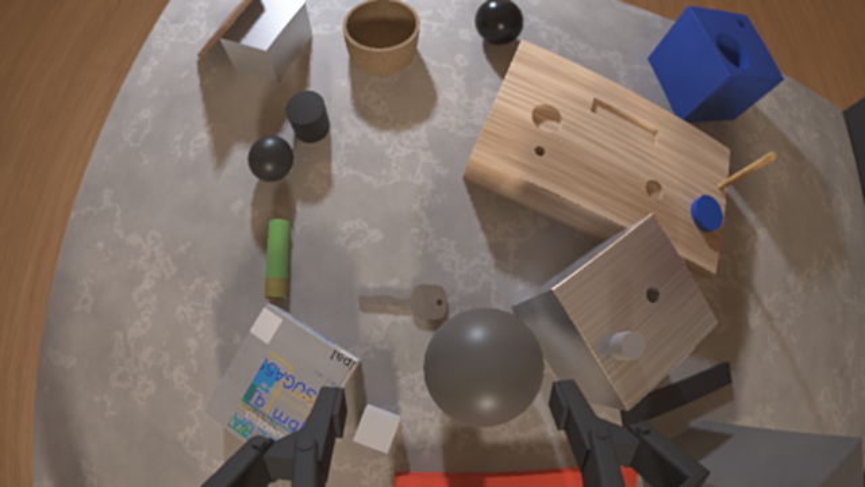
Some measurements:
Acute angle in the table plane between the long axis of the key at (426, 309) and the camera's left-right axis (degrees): 2 degrees
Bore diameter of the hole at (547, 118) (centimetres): 2.2 cm
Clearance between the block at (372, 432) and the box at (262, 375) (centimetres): 1.8 cm
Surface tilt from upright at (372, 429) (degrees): 90 degrees
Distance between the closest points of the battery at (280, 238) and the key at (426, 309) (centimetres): 4.5 cm
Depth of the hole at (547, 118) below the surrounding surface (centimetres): 0.6 cm
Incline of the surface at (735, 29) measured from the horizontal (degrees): 3 degrees
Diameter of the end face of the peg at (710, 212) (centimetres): 2.6 cm
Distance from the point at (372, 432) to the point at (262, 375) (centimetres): 7.0 cm
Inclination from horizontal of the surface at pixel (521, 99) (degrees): 0 degrees
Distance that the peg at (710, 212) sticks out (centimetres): 0.7 cm
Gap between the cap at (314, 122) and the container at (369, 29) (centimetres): 4.5 cm
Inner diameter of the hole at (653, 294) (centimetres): 0.9 cm
